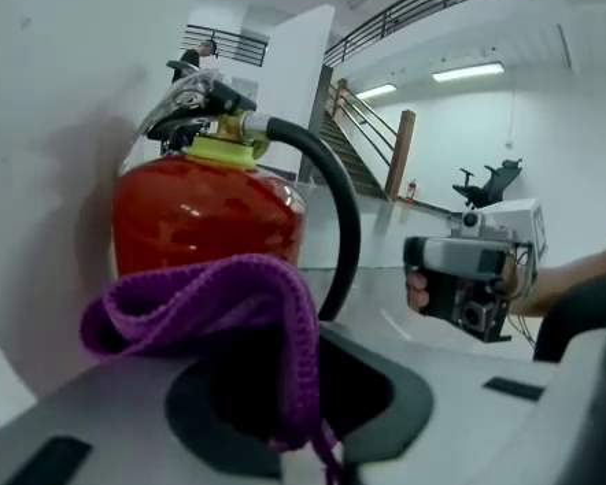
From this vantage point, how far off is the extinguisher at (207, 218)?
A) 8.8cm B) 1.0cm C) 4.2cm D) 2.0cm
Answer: A) 8.8cm
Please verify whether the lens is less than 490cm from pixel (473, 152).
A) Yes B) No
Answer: A) Yes
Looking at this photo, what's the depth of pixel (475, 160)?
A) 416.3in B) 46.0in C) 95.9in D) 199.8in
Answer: C) 95.9in
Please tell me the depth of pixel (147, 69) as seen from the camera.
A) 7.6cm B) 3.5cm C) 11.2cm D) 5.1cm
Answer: C) 11.2cm
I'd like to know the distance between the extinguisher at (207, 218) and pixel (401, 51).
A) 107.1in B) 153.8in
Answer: B) 153.8in
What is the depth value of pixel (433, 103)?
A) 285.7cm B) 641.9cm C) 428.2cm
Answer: A) 285.7cm
